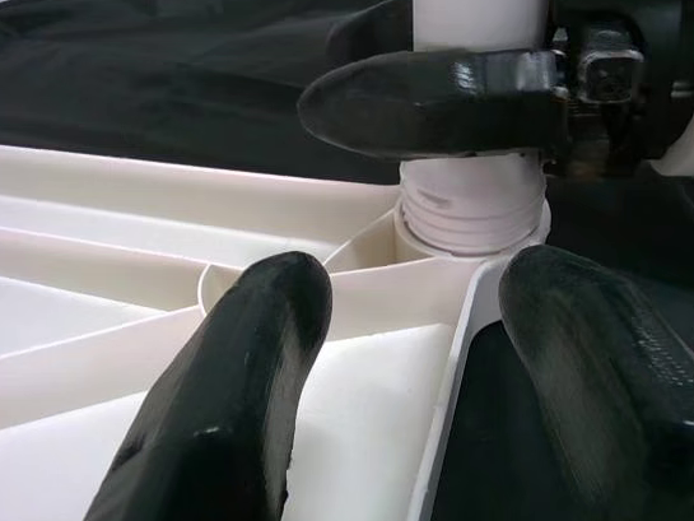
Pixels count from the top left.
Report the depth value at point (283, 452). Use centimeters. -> The camera is 7.0 centimeters from point (283, 452).
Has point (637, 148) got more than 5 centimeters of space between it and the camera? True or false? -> True.
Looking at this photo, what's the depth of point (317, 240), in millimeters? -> Point (317, 240) sits about 205 millimeters away.
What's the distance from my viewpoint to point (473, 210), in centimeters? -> Approximately 15.3 centimeters.
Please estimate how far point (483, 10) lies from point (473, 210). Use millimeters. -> Approximately 57 millimeters.
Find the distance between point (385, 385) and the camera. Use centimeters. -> 15.4 centimeters or so.
